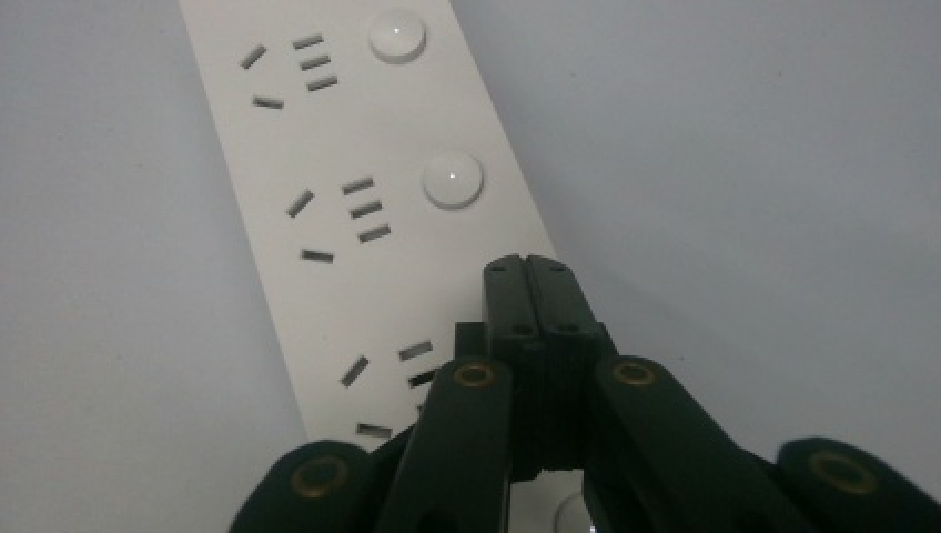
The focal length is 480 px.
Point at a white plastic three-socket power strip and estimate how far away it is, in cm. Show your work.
Pixel: (382, 194)
Edges: (249, 233), (510, 154)
Span in pixels = sqrt((510 - 249)^2 + (233 - 154)^2) = 273 px
Actual span ≈ 6.4 cm
Depth = focal length * actual span / span in pixels = 480 * 6.4 / 273 = 11.3 cm
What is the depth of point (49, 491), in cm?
12.8
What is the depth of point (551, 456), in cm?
7.6
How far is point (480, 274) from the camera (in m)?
0.104
